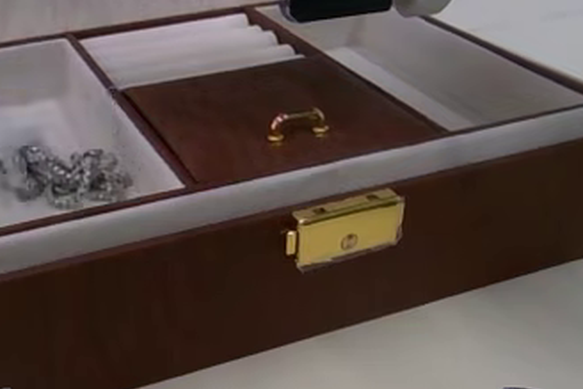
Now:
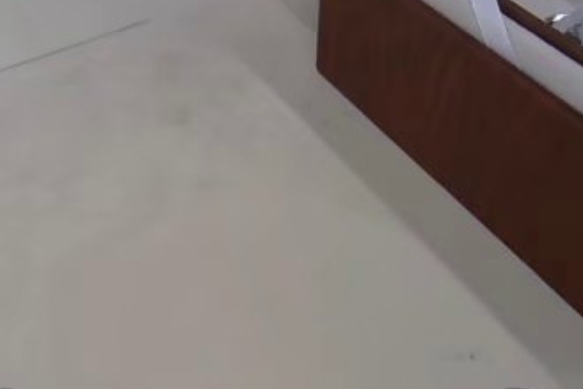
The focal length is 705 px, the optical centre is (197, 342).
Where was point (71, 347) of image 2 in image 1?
out of view
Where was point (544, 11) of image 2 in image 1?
[48, 139]
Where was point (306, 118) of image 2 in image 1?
out of view
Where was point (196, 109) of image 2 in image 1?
out of view
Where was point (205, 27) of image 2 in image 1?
out of view
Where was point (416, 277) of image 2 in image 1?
out of view
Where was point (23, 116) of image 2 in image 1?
out of view
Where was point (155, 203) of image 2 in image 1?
out of view
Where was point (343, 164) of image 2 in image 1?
out of view
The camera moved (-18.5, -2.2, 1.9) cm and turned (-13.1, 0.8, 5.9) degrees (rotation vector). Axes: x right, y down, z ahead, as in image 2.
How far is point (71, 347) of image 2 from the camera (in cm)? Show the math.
Match in image 1: out of view, so can't triangulate
Depth ~ 20.7 cm
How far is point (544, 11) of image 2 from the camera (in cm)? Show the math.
Match in image 1: (48, 139)
Lens distortion: small
Corrected for the turn = (48, 139) rotated by (13.1, -0.8, -5.9) degrees = (-8, -33)
Parallax in x = -8 - 544 = -552 px
Pixels from centre = -8 - 197 = -205 px
Depth = (focal length * move right - pixels from centre * move ahead) / parallax = (705 * (-18.5) - (-205) * 1.9) / (-552) = (-13042.5 - (-389.5)) / (-552) = -12653 / (-552) = 22.9 cm
